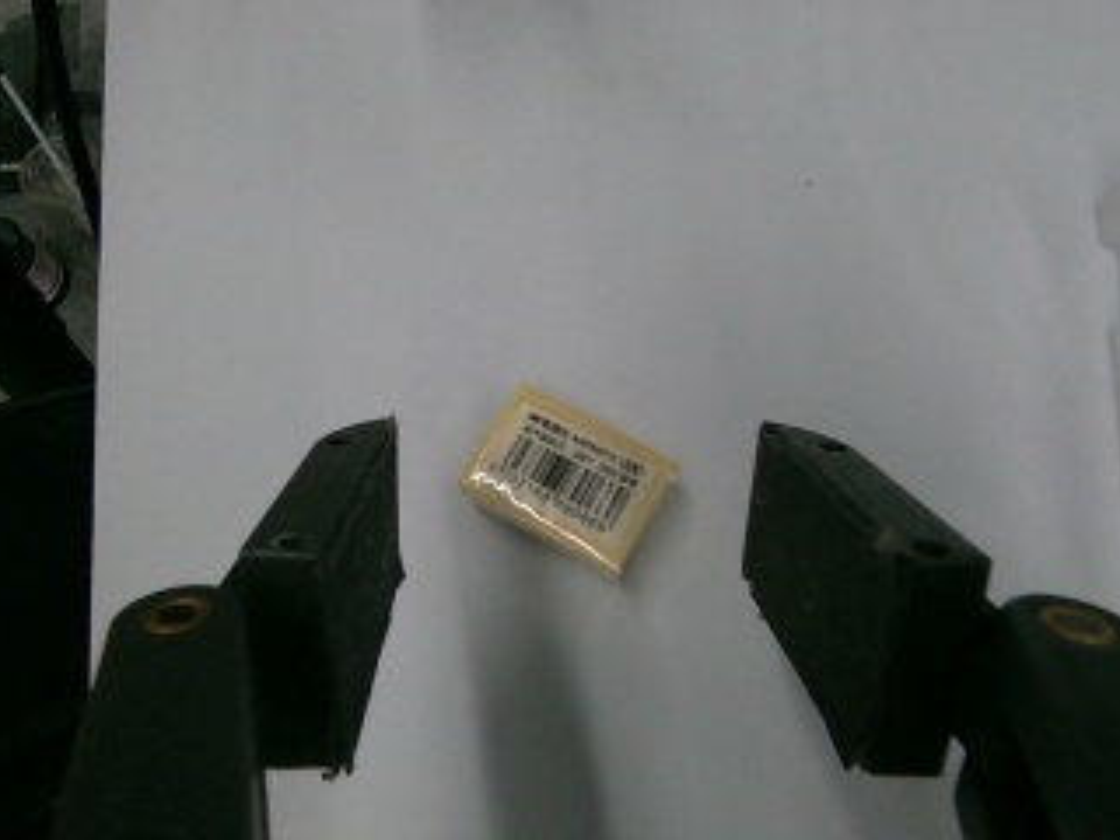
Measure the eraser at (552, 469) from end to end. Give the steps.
True span: about 3.1 cm
Endpoints: (488, 436), (646, 519)
Span in pixels = sqrt((646 - 488)^2 + (519 - 436)^2) = 178 px
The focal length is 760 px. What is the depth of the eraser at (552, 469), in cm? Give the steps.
Distance = focal length * true span / span in pixels = 760 * 3.1 / 178 = 13.2 cm
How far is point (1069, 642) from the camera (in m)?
0.06
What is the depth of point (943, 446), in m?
0.14
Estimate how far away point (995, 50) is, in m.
0.17
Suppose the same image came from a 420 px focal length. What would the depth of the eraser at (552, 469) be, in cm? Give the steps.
Distance = focal length * true span / span in pixels = 420 * 3.1 / 178 = 7.3 cm
